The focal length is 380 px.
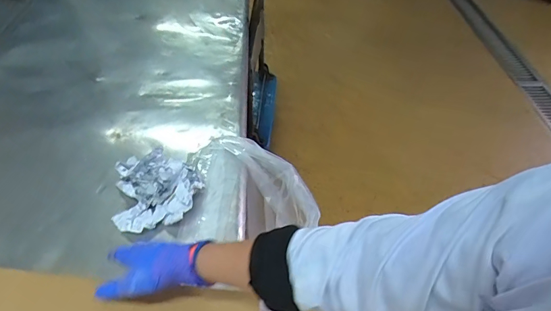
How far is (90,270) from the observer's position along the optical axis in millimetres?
621

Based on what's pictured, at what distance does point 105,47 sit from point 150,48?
146 millimetres

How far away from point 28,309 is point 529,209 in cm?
58.8

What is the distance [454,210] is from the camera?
0.293m

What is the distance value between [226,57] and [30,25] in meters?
0.658

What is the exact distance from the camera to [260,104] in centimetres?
169.0

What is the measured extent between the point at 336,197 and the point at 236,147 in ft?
3.294

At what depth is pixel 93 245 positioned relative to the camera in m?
0.646

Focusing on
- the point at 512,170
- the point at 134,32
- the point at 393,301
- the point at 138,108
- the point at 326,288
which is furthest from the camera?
the point at 512,170

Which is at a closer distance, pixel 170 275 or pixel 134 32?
pixel 170 275

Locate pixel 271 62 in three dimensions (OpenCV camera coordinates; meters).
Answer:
(-0.027, -0.567, 2.336)

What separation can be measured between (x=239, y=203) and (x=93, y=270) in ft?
0.875

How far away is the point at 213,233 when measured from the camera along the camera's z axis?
66.2cm

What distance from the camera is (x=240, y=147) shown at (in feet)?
2.610

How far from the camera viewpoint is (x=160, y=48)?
1.057 meters

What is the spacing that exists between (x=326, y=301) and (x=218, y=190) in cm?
38.9

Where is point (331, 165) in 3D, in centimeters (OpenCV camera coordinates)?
(26.0, 4.6, 178.6)

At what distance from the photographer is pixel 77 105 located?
921 mm

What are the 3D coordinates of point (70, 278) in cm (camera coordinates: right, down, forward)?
(-28.5, 17.1, 53.1)

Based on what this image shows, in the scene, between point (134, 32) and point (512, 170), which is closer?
point (134, 32)

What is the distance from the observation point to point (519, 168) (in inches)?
90.85

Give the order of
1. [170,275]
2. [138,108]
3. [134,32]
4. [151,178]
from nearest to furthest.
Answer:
1. [170,275]
2. [151,178]
3. [138,108]
4. [134,32]
